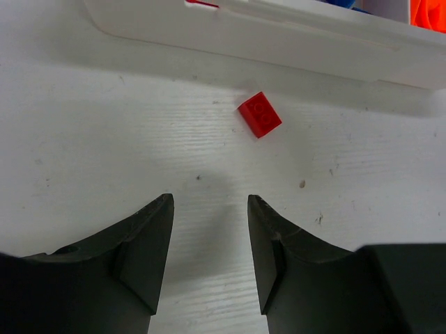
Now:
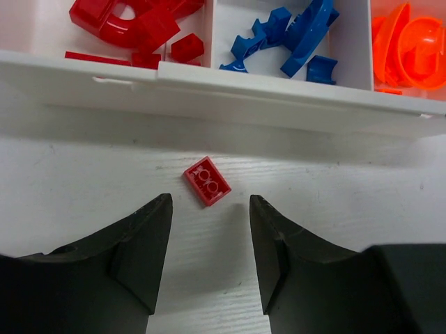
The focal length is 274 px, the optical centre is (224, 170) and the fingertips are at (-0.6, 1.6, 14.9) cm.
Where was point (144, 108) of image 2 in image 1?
[207, 44]
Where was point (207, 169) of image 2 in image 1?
[261, 103]
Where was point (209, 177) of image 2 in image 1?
[263, 109]
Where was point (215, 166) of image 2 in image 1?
[268, 100]
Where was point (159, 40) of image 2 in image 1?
out of view
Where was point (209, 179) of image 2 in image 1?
[263, 111]
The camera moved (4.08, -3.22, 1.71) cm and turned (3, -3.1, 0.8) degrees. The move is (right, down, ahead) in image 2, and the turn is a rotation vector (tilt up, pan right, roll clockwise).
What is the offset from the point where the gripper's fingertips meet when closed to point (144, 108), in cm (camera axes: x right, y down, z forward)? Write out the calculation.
In image 1: (207, 44)
Lens distortion: small
Corrected for the turn = (207, 44) rotated by (-3, 3.1, -0.8) degrees = (220, 61)
Parallax in x = 220 - 144 = 76 px
Pixels from centre = 220 - 224 = -4 px
Depth = (focal length · move right - pixels from centre · move ahead) / parallax = (274 · 4.08 - (-4) · 1.71) / 76 = (1117.92 - (-6.84)) / 76 = 1124.76 / 76 = 14.8 cm
Right of the camera = (x - centre x) · depth / focal length = (144 - 224) · 14.8 / 274 = -4.3 cm
Down from the camera = (y - centre y) · depth / focal length = (108 - 170) · 14.8 / 274 = -3.3 cm
Offset = (right, down, depth) - fingertips = (-4.3, -3.3, 14.8) - (-0.6, 1.6, 14.9) = (-3.7, -4.9, -0.1) cm
Between the fingers? no
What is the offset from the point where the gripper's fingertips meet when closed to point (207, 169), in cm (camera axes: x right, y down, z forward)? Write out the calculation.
In image 1: (261, 103)
Lens distortion: small
Corrected for the turn = (261, 103) rotated by (-3, 3.1, -0.8) degrees = (275, 117)
Parallax in x = 275 - 207 = 68 px
Pixels from centre = 275 - 224 = 51 px
Depth = (focal length · move right - pixels from centre · move ahead) / parallax = (274 · 4.08 - 51 · 1.71) / 68 = (1117.92 - 87.21) / 68 = 1030.71 / 68 = 15.2 cm
Right of the camera = (x - centre x) · depth / focal length = (207 - 224) · 15.2 / 274 = -0.9 cm
Down from the camera = (y - centre y) · depth / focal length = (169 - 170) · 15.2 / 274 = -0.1 cm
Offset = (right, down, depth) - fingertips = (-0.9, -0.1, 15.2) - (-0.6, 1.6, 14.9) = (-0.3, -1.7, 0.3) cm
Between the fingers? maybe
